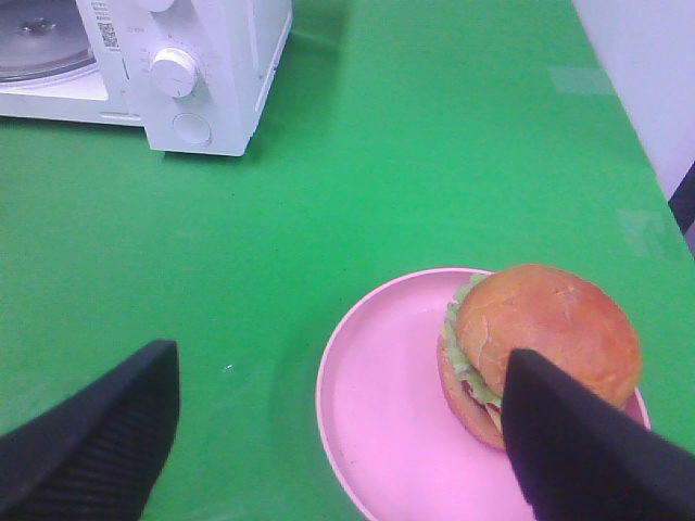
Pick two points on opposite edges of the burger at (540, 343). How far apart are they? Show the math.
Physical size ~ 12.1 cm
Opposite edges: (441, 378), (624, 315)
Size in pixels = sqrt((624 - 441)**2 + (378 - 315)**2) = 194 px
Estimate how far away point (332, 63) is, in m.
0.66
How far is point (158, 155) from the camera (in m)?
0.54
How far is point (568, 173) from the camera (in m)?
0.54
